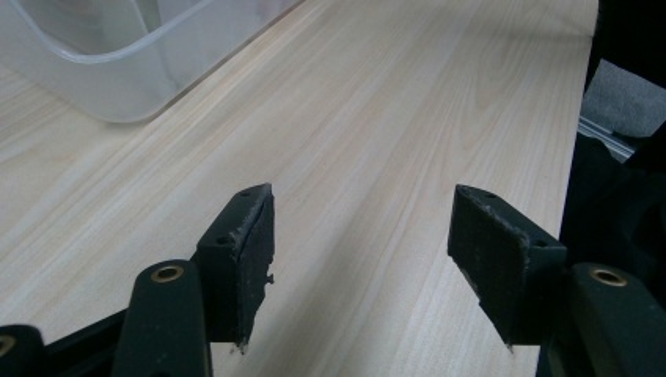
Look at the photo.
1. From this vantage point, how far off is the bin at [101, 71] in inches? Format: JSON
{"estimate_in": 5.4}
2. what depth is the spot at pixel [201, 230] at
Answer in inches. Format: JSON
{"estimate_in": 6.3}
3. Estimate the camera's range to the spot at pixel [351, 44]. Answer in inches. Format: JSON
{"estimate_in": 9.8}
